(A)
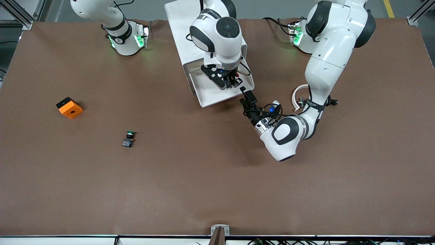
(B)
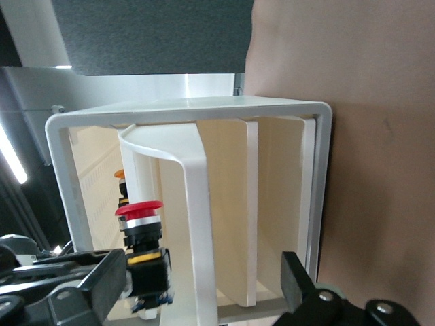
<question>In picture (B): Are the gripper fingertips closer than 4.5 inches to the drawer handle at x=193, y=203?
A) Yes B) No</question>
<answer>A)</answer>
